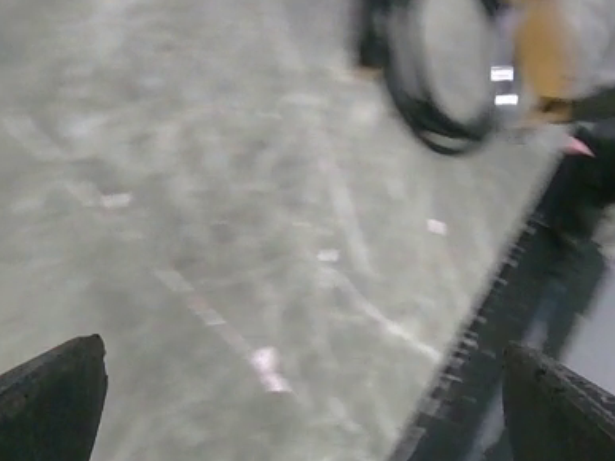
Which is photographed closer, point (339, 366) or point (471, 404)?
point (339, 366)

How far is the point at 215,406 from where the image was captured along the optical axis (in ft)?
1.251

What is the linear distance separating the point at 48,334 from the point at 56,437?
220 mm

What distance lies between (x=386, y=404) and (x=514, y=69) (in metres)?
0.244

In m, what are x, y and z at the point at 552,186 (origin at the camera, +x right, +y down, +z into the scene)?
(0.216, -0.038, 0.602)

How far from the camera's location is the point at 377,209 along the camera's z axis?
18.45 inches

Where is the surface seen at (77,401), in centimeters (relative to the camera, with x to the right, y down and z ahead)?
(-4.5, 3.4, 13.4)

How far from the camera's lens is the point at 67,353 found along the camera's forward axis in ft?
0.435

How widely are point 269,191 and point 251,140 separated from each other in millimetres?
31

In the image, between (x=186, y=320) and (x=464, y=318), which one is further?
(x=464, y=318)

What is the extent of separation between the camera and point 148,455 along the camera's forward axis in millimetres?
354

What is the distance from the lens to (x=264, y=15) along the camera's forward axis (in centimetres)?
42.0

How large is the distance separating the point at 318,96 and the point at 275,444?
218mm

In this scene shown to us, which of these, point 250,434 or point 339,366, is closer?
point 250,434

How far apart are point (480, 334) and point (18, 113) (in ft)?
1.195

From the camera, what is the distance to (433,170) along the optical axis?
507 mm

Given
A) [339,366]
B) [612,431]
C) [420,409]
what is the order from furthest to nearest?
1. [420,409]
2. [339,366]
3. [612,431]

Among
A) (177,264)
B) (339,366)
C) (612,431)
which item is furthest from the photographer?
(339,366)

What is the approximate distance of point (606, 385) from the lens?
64.5 cm

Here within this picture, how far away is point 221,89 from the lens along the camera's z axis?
399 millimetres

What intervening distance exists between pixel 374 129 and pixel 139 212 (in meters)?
0.182

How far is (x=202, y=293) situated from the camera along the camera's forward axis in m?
0.382

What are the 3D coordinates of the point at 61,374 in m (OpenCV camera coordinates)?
(-0.045, 0.026, 0.125)
